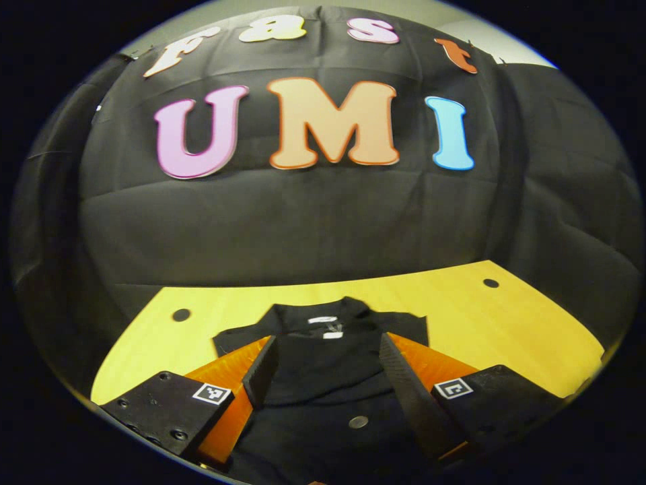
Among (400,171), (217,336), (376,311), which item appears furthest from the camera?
(400,171)

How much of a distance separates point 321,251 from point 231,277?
286mm

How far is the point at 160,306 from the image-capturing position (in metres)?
0.423

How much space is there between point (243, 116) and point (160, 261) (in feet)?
1.843

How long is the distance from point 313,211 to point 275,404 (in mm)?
509

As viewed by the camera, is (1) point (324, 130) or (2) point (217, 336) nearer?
(2) point (217, 336)

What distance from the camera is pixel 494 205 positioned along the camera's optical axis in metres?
0.655

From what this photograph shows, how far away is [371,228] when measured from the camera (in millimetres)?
616

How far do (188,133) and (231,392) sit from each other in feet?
2.311

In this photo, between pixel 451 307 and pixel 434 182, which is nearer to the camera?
pixel 451 307

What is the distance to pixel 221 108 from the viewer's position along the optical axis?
0.450 metres

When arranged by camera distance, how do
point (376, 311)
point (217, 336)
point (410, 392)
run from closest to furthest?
point (410, 392) → point (217, 336) → point (376, 311)

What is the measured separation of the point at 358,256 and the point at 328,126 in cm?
44.0

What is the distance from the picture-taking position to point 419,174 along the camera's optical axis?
0.581 m

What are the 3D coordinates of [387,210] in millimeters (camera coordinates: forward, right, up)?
(605, 190, 107)

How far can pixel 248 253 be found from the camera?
58.5 centimetres

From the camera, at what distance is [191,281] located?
578 mm

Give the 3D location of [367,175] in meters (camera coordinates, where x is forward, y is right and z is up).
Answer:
(0.564, 0.123, 0.213)

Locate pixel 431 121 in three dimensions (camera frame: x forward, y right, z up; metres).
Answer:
(0.524, 0.348, 0.447)

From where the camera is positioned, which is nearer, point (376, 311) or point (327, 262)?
point (376, 311)

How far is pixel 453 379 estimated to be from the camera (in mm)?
69

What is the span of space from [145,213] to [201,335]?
46.5 centimetres

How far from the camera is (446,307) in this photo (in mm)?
442
